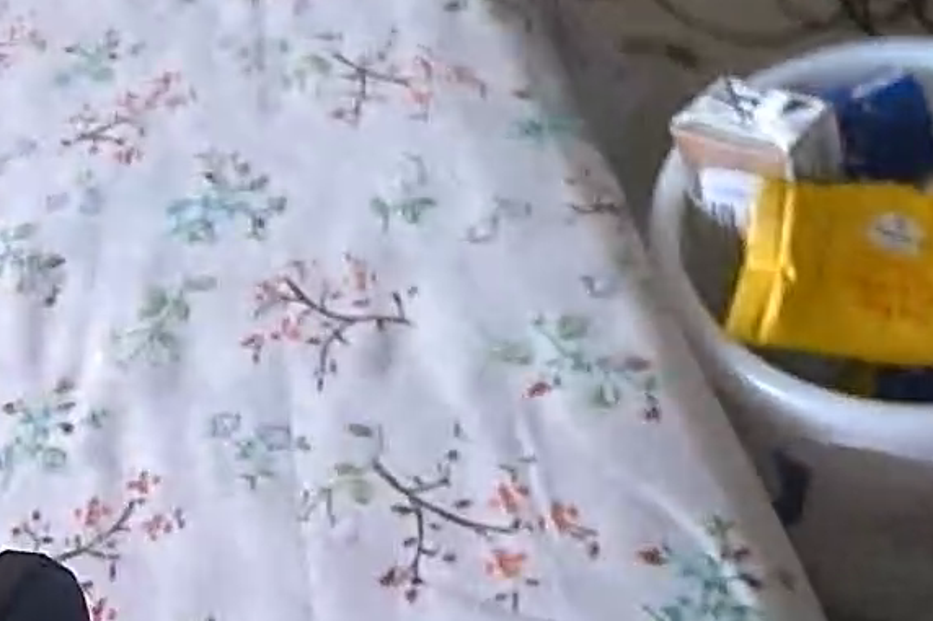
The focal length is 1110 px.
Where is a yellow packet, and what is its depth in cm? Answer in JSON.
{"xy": [848, 266], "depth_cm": 36.5}
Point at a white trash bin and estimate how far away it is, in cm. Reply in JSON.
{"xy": [930, 524], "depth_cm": 35.6}
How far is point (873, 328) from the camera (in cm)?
36.2
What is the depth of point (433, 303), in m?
0.36
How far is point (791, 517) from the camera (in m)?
0.37
